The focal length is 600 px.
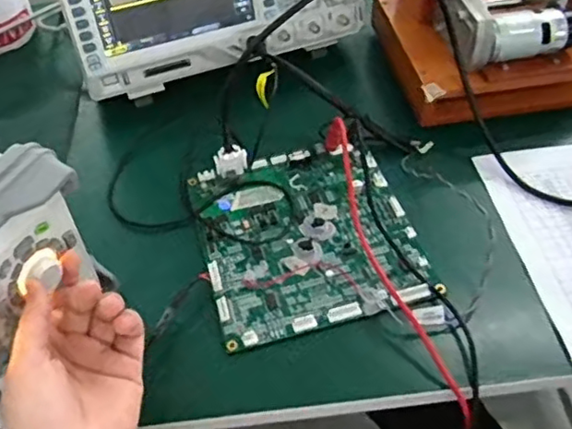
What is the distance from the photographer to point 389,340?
46.9 cm

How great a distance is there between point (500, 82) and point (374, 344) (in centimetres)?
28.3

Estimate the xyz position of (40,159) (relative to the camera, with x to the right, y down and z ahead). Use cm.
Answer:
(-16.0, -3.6, 37.9)

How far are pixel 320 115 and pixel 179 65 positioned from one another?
163 mm

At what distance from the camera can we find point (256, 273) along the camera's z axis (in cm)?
50.8

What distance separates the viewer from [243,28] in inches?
24.21

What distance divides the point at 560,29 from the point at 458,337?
0.299 m

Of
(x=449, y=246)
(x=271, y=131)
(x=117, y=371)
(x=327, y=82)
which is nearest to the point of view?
(x=117, y=371)

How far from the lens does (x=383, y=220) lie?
541mm

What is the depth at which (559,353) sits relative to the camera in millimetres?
459

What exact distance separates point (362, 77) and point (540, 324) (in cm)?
33.4

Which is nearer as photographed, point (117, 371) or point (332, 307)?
point (117, 371)

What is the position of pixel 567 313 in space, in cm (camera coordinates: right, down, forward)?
(21.3, 7.2, 47.7)

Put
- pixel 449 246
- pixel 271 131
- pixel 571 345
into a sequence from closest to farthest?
pixel 571 345, pixel 449 246, pixel 271 131

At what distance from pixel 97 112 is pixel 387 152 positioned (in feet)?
1.075

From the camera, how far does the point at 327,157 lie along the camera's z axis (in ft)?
1.914

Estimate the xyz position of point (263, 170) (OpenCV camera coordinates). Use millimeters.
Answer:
(-22, -44, 583)

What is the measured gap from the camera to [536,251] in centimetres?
51.3

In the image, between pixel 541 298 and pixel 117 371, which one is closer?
pixel 117 371

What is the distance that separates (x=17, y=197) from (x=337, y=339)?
9.98 inches

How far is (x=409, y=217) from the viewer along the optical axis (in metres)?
0.543

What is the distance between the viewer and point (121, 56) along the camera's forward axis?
0.587m

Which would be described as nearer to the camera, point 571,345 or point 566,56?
point 571,345
